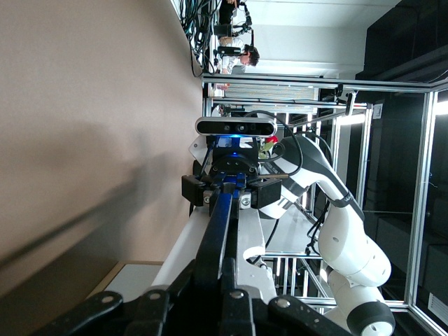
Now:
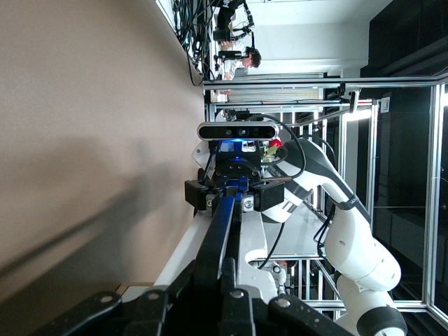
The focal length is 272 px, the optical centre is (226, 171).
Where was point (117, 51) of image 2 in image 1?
[125, 29]
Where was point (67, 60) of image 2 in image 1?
[77, 30]
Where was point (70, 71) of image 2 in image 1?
[79, 41]
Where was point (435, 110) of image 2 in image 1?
[428, 117]
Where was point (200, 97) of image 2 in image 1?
[199, 89]
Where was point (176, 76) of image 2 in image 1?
[178, 65]
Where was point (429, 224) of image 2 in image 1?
[415, 227]
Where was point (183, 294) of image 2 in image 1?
on the gripper
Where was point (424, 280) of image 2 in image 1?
[407, 281]
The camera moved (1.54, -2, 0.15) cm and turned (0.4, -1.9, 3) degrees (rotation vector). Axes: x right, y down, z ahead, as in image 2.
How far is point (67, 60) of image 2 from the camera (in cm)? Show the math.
Match in image 1: (77, 30)
Lens distortion: small
With the camera's turn undone = (77, 30) rotated by (-0.4, 1.9, -3) degrees = (82, 42)
Parallax in y = 42 - 60 = -18 px
Pixels from centre = 42 - 171 = -129 px
Depth = (focal length · move down - pixels from centre · move ahead) / parallax = (272 · (-2) - (-129) · 0.15) / (-18) = (-544 - (-19.35)) / (-18) = -524.65 / (-18) = 29.1 cm
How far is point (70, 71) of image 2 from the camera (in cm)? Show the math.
Match in image 1: (79, 41)
Lens distortion: small
With the camera's turn undone = (79, 41) rotated by (-0.4, 1.9, -3) degrees = (85, 53)
Parallax in y = 53 - 71 = -18 px
Pixels from centre = 53 - 171 = -118 px
Depth = (focal length · move down - pixels from centre · move ahead) / parallax = (272 · (-2) - (-118) · 0.15) / (-18) = (-544 - (-17.7)) / (-18) = -526.3 / (-18) = 29.2 cm
